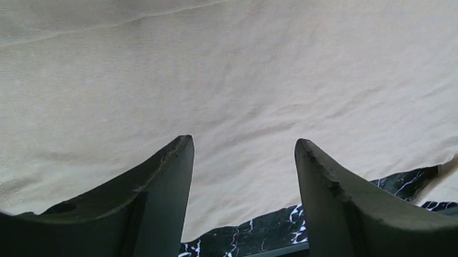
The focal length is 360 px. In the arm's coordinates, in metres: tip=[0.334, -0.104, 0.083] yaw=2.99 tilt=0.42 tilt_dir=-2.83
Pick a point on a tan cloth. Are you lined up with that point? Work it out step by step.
Tan cloth: pixel (252, 15)
Where the gripper would land: (199, 58)
Gap right in the image ~ 0.031 m
Gap up in the image ~ 0.021 m
Image right, in the arm's axes = (cos(yaw), sin(yaw)) = (cos(2.99), sin(2.99)) = (-0.989, 0.151)
Image up, in the arm's axes = (-sin(yaw), cos(yaw)) = (-0.151, -0.989)
Move = gap right * image right + gap up * image up = 0.031 * (-0.989, 0.151) + 0.021 * (-0.151, -0.989) = (-0.034, -0.016) m
Goal = tip + move = (0.334, -0.104) + (-0.034, -0.016) = (0.300, -0.120) m
Length of the move = sqrt((-0.034)**2 + (-0.016)**2) = 0.038 m
Lined up (within 0.02 m)? 0.038 >= 0.02, so no
